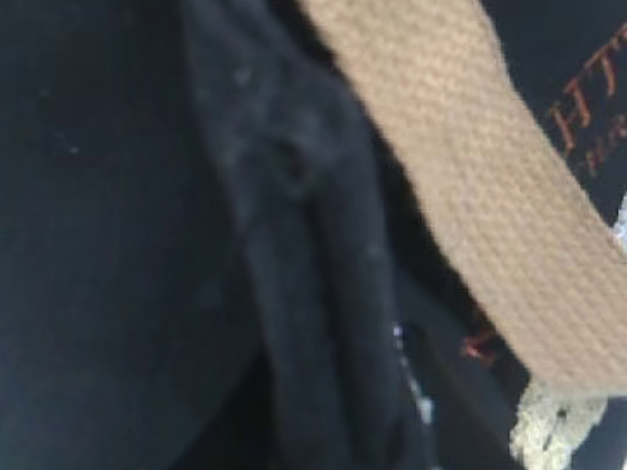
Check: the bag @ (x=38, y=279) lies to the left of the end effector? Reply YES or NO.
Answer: YES.
